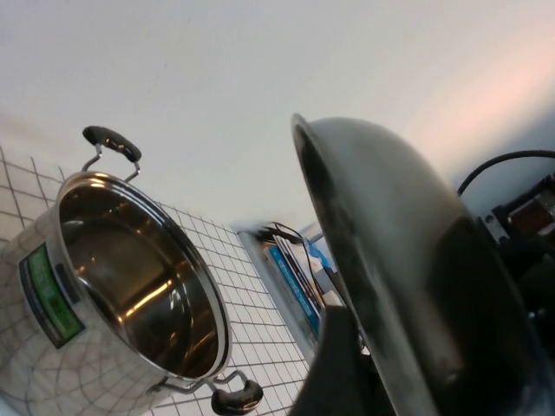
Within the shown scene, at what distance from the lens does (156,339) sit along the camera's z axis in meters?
0.53

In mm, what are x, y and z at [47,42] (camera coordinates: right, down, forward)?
(-236, -180, 549)

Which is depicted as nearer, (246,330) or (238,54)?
(238,54)

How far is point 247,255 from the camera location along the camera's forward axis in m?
1.19

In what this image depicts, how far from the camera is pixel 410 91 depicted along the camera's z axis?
36.27 inches

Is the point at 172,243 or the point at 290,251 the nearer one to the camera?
the point at 172,243

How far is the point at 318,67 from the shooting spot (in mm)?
764

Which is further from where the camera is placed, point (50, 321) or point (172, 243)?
point (172, 243)

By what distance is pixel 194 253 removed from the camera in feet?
1.86

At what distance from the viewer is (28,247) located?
41.4cm

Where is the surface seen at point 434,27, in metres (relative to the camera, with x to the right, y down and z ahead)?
(0.238, -0.279, 0.782)

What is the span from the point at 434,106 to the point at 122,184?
0.69m

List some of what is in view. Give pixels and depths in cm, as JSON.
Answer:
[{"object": "open steel pot", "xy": [131, 277], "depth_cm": 55.9}]

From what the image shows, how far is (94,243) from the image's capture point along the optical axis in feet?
1.79

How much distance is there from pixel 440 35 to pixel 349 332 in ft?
2.64

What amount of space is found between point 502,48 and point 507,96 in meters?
0.21

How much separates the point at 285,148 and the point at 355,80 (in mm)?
178

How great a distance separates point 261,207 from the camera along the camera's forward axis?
1119 millimetres
